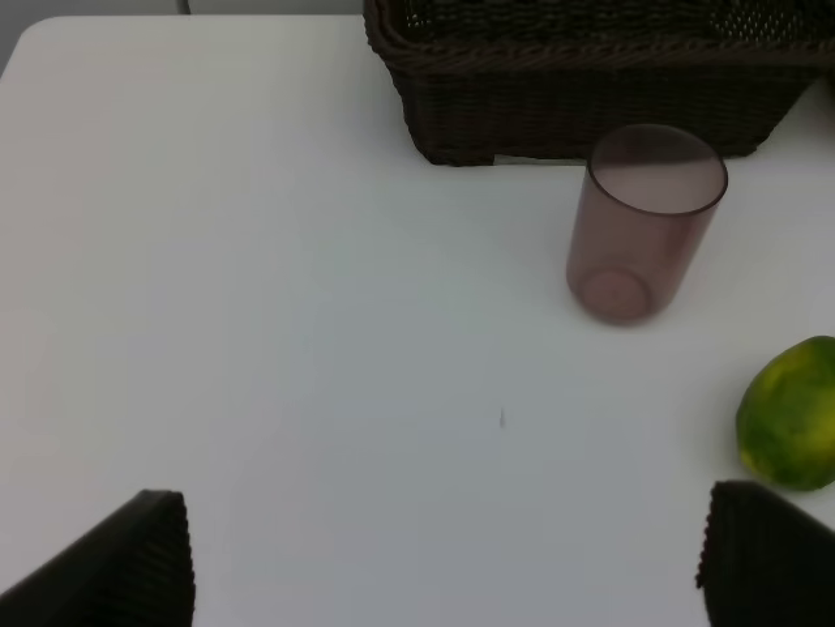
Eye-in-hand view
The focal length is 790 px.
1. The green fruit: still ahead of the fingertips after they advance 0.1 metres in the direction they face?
yes
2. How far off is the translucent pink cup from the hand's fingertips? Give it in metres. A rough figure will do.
around 0.28 metres
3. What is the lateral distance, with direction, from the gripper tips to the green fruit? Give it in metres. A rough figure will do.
right: 0.16 metres
